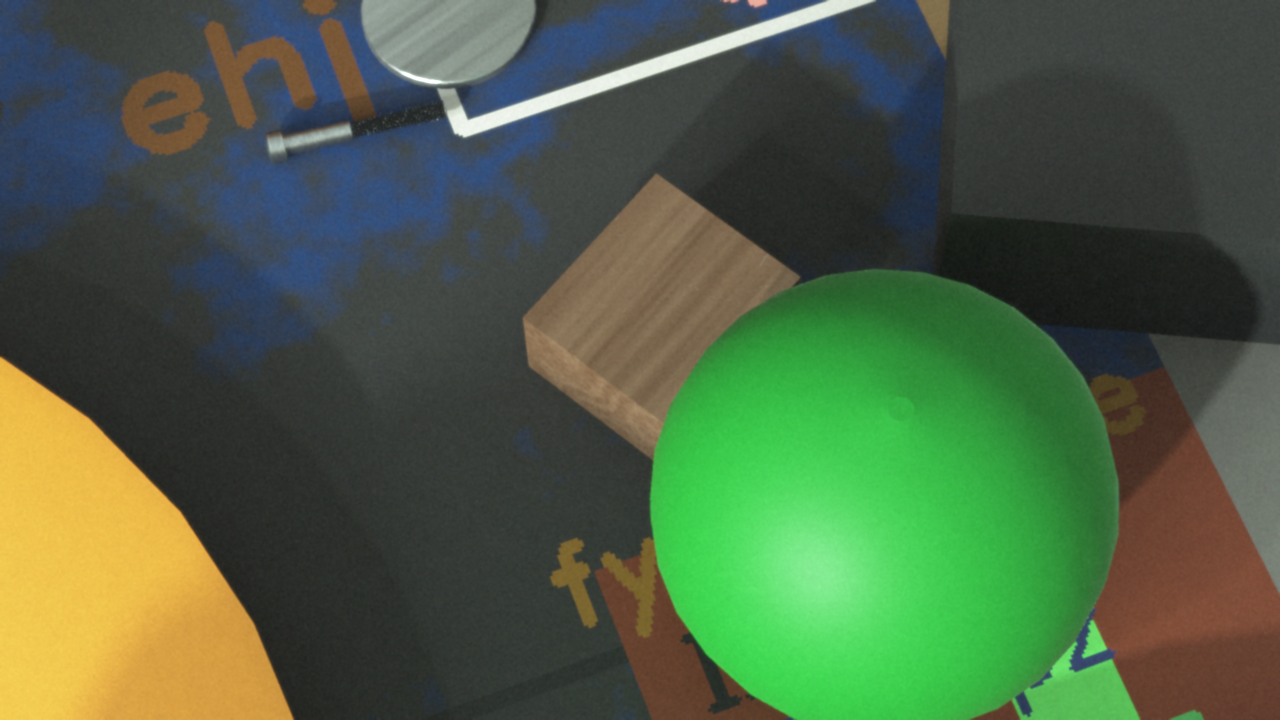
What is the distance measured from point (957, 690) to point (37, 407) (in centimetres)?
12.5

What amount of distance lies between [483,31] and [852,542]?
11.9cm

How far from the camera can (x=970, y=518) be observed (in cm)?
29.1

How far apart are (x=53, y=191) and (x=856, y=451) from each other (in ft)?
0.450

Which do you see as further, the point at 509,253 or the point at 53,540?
the point at 509,253

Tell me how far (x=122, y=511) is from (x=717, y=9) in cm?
11.5

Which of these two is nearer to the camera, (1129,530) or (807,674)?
(807,674)

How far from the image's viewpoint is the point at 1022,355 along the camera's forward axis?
0.302 m

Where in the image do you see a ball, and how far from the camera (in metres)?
[884,500], 0.290 metres

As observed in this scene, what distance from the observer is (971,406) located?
0.963 ft

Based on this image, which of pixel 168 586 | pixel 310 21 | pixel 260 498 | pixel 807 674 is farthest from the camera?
pixel 310 21

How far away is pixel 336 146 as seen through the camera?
372mm

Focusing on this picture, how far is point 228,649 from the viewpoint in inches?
12.77

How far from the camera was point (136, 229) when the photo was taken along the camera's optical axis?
36.7 cm

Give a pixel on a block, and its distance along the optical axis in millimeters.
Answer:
[646,308], 344 millimeters

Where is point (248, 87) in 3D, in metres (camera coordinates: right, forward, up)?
(-0.056, 0.376, 0.039)

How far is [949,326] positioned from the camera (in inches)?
11.82

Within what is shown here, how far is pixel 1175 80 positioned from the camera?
340 mm

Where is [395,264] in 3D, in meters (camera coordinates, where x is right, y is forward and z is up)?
(-0.034, 0.364, 0.013)
